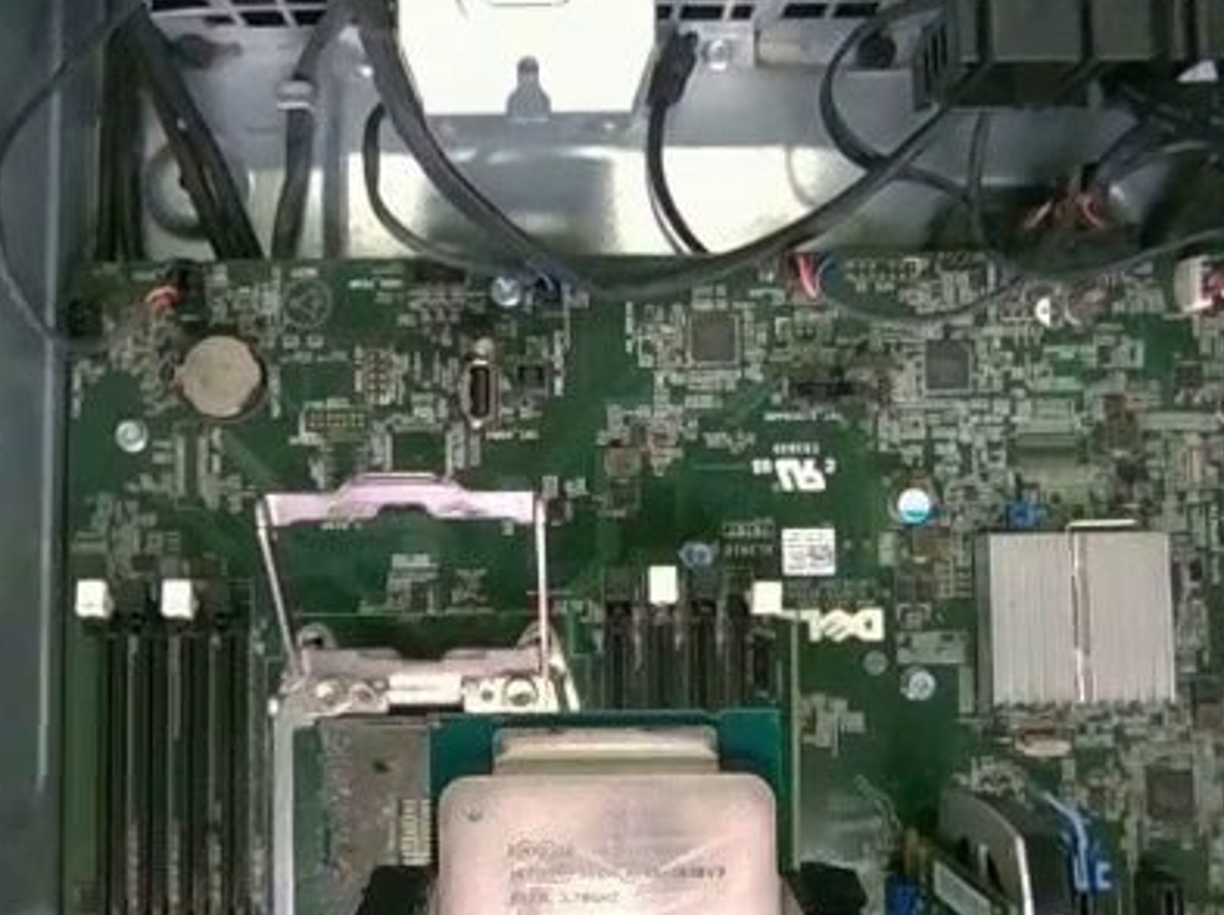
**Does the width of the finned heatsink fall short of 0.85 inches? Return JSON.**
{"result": false}

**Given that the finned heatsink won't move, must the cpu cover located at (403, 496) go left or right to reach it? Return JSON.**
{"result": "right"}

